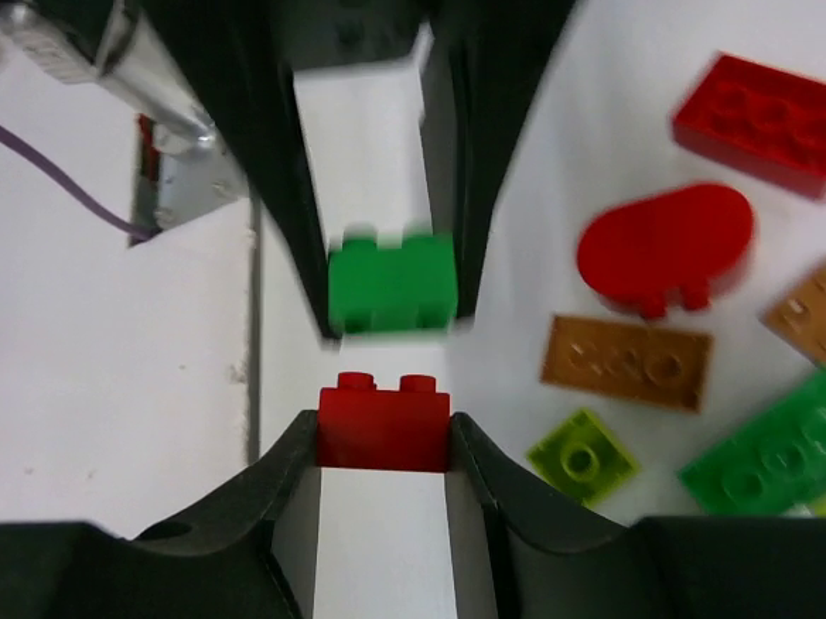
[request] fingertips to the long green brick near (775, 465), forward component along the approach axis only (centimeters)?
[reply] 1.3 cm
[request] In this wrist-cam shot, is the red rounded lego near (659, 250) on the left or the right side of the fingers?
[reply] right
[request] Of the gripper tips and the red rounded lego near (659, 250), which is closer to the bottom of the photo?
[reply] the gripper tips
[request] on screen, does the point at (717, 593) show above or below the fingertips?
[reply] below
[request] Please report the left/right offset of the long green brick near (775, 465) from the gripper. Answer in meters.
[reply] right 0.137 m
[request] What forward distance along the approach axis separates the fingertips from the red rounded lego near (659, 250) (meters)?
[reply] 0.082 m
